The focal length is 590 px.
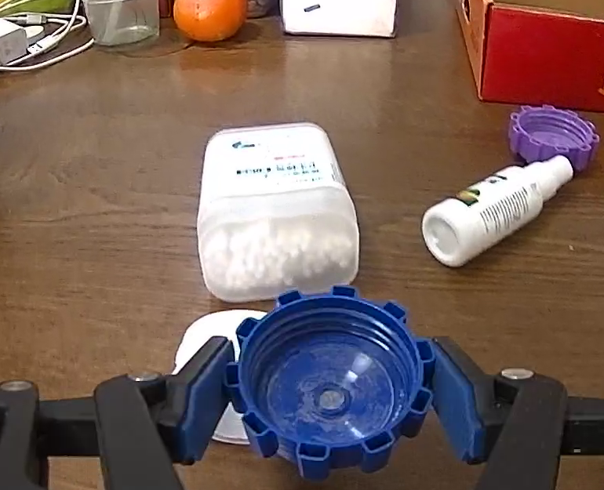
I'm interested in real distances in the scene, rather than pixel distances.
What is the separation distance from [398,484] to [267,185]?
0.126m

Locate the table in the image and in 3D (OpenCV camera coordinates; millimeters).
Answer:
(85, 154), at (-134, -54, 343)

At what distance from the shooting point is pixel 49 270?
264 millimetres

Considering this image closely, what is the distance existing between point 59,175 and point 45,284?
0.095 m

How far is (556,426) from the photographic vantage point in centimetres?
8.2

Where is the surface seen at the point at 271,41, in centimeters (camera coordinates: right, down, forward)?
(-2.6, -16.8, 46.7)

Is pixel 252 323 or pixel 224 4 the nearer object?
pixel 252 323

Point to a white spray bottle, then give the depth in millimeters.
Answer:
(493,205), 247 millimeters

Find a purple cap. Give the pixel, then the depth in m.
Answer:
(554,131), 0.311 m

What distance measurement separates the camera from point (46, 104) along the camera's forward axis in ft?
1.320

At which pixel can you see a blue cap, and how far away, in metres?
[334, 382], 0.148 metres

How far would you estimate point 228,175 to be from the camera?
0.244 m

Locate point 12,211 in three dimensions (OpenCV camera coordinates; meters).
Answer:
(-0.162, -0.017, 0.300)

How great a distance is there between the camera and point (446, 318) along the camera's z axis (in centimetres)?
23.4

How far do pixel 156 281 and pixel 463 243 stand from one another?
0.135 metres

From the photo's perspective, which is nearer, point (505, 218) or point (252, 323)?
point (252, 323)

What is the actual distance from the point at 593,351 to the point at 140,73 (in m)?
0.372

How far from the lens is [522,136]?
0.307 meters

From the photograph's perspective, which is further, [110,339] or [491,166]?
[491,166]

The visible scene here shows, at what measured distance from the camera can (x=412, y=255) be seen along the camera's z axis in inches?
10.39

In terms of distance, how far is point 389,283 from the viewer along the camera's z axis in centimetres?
25.1
